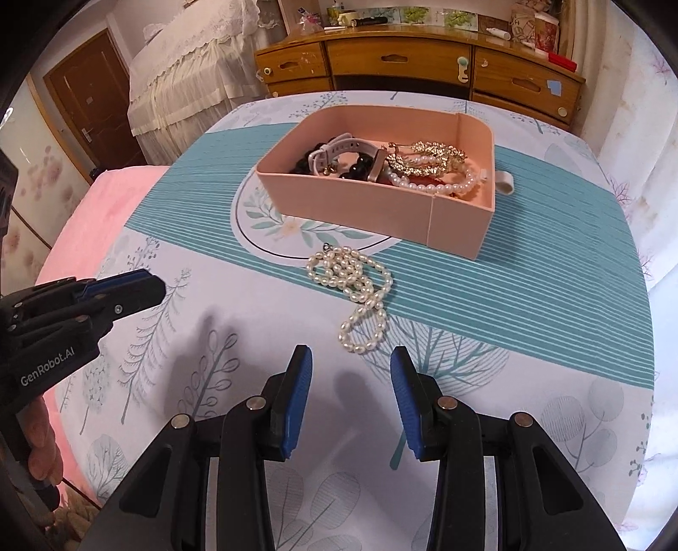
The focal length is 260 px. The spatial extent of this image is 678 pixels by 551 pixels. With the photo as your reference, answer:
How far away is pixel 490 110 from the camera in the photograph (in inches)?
10.82

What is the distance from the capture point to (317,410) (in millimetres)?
138

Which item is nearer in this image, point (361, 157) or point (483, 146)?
point (483, 146)

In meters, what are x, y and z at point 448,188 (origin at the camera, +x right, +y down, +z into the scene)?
(0.076, -0.079, 0.179)

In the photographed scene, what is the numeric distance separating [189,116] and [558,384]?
1687 mm

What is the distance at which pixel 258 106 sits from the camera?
388mm

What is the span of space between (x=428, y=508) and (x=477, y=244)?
16.2 cm

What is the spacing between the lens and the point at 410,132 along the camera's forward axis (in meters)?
0.222

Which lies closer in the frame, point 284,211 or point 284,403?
point 284,403

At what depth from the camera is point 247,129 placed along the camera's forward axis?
0.333 meters

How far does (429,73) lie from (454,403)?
90.7cm

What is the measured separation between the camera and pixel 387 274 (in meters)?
0.167

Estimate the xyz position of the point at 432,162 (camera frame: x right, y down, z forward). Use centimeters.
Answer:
(7.7, -12.1, 21.4)

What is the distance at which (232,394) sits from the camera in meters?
0.149

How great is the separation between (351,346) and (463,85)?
0.863 meters

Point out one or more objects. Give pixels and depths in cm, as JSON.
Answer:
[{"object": "tablecloth", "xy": [530, 331], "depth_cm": 13.7}]

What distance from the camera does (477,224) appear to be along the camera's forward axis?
0.450 ft
